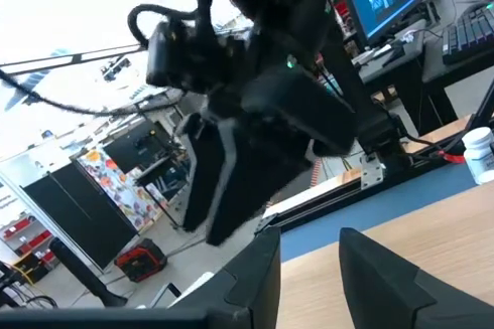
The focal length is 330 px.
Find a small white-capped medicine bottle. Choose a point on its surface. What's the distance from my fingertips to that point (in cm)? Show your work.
Where the fingertips would meet: at (311, 241), depth ≈ 11.0 cm
Small white-capped medicine bottle: at (478, 139), depth ≈ 47.6 cm
Forward = object depth - fingertip depth = 47.6 - 11.0 = 36.6 cm
Right of the fingertips ≈ 28.0 cm
Down from the fingertips ≈ -8.5 cm
Distance = sqrt(forward^2 + right^2 + down^2) = sqrt(36.6^2 + 28.0^2 + (-8.5)^2) = 46.9 cm
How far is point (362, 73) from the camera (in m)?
1.02
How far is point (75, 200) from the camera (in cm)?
415.0
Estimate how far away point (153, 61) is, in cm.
19.4
